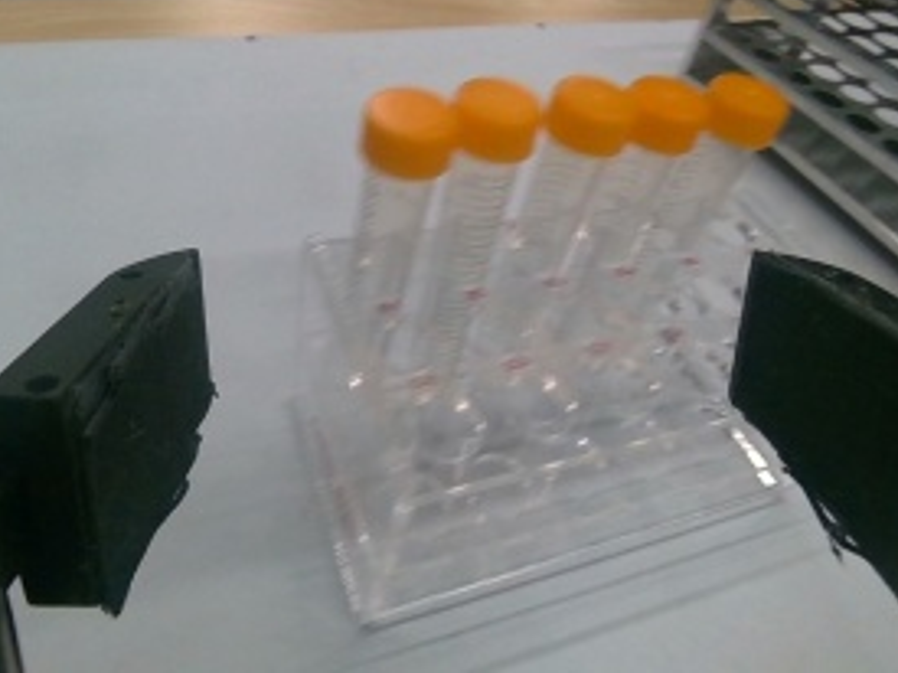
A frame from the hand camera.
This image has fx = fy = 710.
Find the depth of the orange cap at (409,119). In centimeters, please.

The orange cap at (409,119) sits about 15.1 centimeters away.

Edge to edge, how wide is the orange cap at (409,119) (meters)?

Roughly 0.019 meters.

